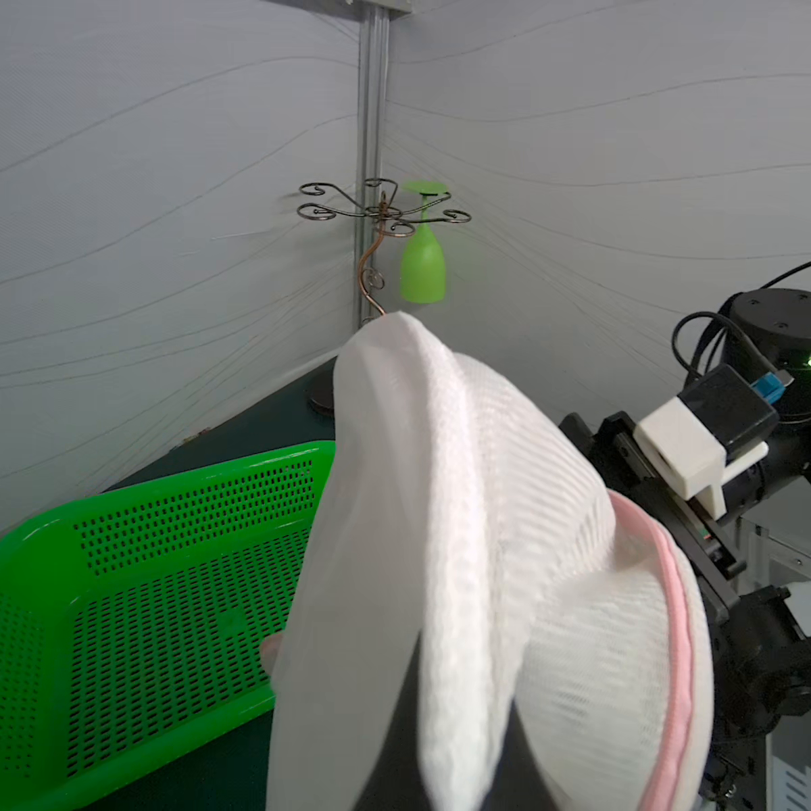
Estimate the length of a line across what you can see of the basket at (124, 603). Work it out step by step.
Actual span ≈ 25.3 cm
Opposite edges: (95, 496), (166, 762)
Span in the image = √((166 − 95)² + (762 − 496)²) = 275 px
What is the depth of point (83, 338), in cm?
52.7
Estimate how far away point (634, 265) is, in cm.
66.8
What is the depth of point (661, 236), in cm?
63.6
